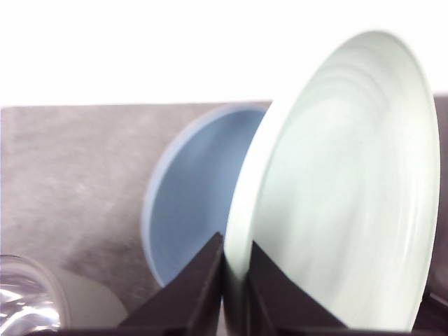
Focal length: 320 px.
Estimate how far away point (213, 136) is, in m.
0.293
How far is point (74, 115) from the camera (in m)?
0.691
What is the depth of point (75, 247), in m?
0.488
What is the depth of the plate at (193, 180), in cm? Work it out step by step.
Real size ≈ 16.6 cm
Edges: (160, 285), (220, 108)
Size in pixels = sqrt((220 - 160)^2 + (285 - 108)^2) = 187 px
Distance = focal length * real size / size in pixels = 320 * 16.6 / 187 = 28.4 cm
